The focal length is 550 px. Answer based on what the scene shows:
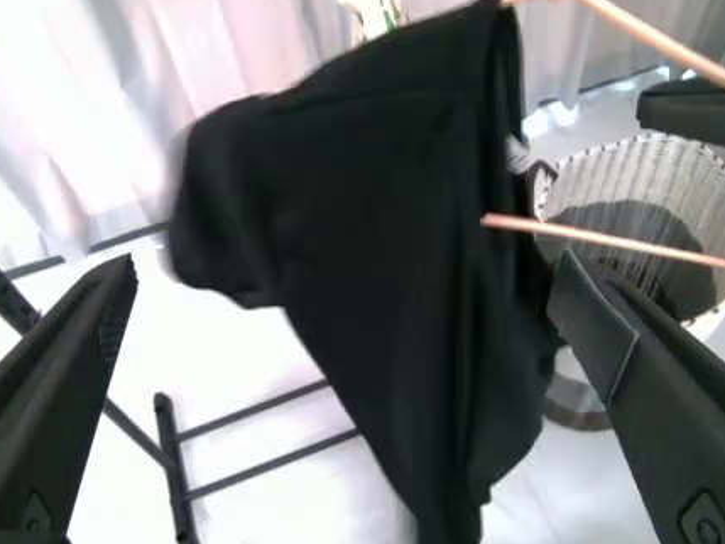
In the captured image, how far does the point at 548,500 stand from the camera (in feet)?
3.68

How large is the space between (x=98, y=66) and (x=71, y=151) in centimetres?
26.4

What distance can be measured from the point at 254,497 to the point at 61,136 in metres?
1.05

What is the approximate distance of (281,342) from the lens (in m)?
1.40

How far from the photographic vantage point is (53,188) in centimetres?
146.0

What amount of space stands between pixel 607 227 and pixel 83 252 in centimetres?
141.5

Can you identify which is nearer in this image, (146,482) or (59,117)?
(146,482)

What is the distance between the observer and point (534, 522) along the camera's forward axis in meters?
1.10

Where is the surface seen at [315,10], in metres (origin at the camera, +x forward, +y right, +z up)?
(1.395, -0.121, 0.659)

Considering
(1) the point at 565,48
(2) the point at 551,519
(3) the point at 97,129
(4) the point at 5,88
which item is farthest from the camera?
(1) the point at 565,48

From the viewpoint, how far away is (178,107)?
145.2cm

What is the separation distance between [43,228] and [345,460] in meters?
1.08

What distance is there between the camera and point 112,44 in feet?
4.16

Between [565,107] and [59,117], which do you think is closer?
[59,117]

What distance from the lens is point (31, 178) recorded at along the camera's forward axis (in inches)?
55.37

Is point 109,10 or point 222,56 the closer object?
point 109,10

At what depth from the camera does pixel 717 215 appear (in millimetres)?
1015

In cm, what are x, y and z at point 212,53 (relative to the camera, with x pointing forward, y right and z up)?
(139.3, -38.7, 56.4)

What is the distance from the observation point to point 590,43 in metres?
1.77

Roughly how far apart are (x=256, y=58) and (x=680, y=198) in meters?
1.04

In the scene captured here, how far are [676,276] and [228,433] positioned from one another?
3.310 feet

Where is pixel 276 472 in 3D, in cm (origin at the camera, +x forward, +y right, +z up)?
(119.2, -19.0, -44.3)

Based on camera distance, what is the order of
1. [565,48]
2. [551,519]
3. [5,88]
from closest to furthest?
[551,519], [5,88], [565,48]
